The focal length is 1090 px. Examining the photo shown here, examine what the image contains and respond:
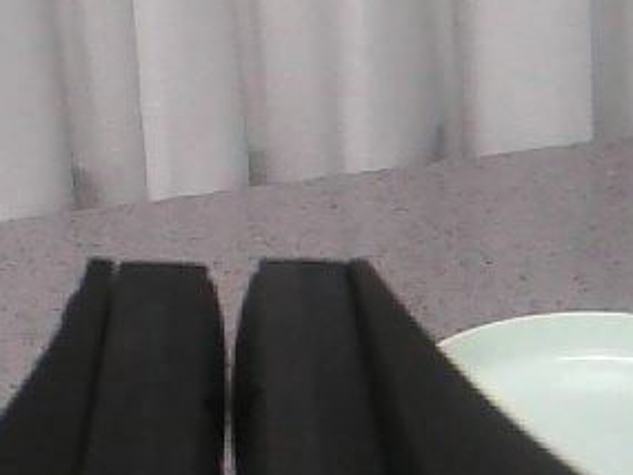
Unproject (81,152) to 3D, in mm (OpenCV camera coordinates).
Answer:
(-166, -59, 760)

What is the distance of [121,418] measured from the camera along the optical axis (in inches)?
3.48

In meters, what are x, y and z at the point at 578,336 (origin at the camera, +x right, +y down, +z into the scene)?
(0.116, 0.042, 0.508)

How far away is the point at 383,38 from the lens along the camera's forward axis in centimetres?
73.9

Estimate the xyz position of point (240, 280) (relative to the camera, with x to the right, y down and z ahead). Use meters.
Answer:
(-0.042, 0.024, 0.615)

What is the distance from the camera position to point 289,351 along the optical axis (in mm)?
101

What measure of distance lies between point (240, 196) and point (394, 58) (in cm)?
14.4

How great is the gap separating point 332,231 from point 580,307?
0.547 ft

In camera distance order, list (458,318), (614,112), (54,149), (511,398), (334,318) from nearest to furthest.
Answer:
(334,318)
(511,398)
(458,318)
(54,149)
(614,112)

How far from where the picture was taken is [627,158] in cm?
75.4

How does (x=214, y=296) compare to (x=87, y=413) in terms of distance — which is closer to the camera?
(x=87, y=413)

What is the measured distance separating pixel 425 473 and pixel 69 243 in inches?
24.57

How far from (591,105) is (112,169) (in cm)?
34.9

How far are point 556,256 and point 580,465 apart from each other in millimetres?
197

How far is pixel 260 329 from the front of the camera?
0.344ft

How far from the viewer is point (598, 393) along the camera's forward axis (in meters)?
0.483

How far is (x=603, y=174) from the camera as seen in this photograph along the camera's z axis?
73.1 cm

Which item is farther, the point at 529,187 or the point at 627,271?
the point at 529,187

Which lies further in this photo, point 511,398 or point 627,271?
point 627,271

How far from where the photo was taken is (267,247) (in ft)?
2.147

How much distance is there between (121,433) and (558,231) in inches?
23.05

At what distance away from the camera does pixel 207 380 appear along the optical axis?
0.095 meters

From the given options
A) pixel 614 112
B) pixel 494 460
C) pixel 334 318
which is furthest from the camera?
pixel 614 112
